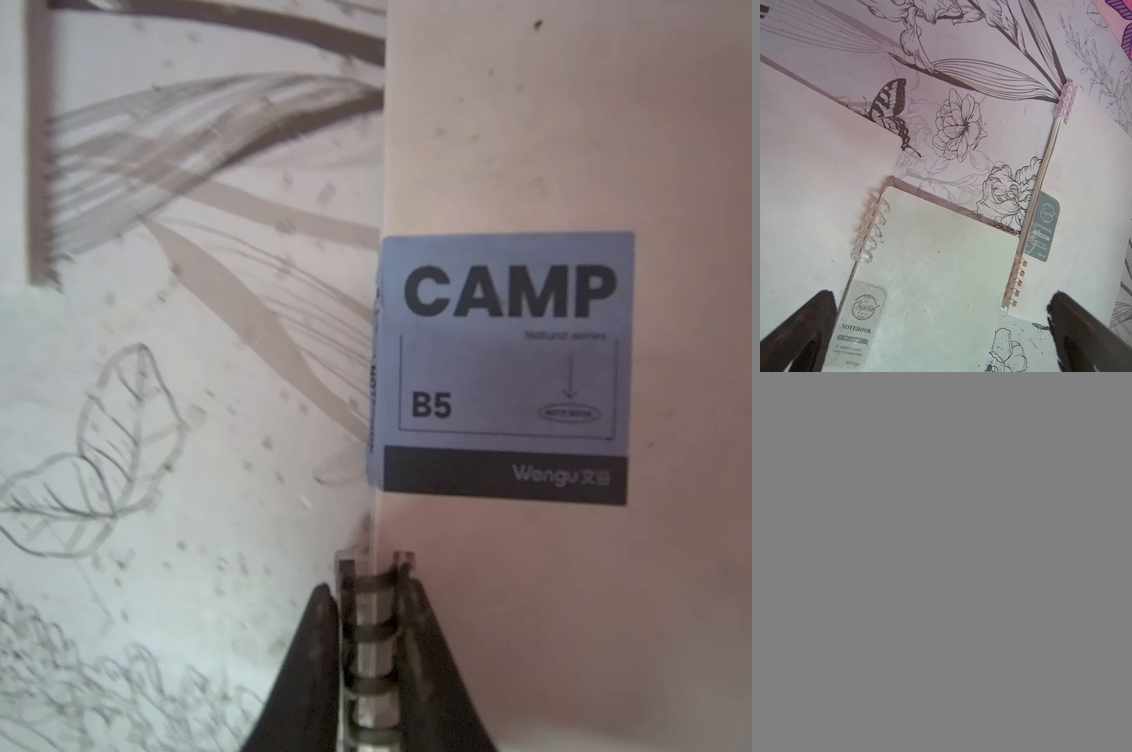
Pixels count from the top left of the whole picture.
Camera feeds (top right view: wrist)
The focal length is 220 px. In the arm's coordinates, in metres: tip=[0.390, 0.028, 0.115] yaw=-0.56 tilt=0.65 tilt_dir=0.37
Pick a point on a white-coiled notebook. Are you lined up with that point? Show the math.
White-coiled notebook: at (939, 276)
Where the gripper would land if lowered straight down: (893, 247)
Offset right in the picture ≈ 0.043 m
Offset up in the picture ≈ -0.031 m
Picture right, in the arm's axes = (cos(yaw), sin(yaw)) = (cos(-0.56), sin(-0.56)) = (0.847, -0.531)
Picture up, in the arm's axes = (-sin(yaw), cos(yaw)) = (0.531, 0.847)
Move = offset right * picture right + offset up * picture up = 0.043 * (0.847, -0.531) + (-0.031) * (0.531, 0.847) = (0.020, -0.049) m
New position = tip + move = (0.390, 0.028) + (0.020, -0.049) = (0.410, -0.021) m
Length of the move = sqrt(0.020^2 + (-0.049)^2) = 0.053 m
Lined up (within 0.02 m)? 0.053 >= 0.02, so no
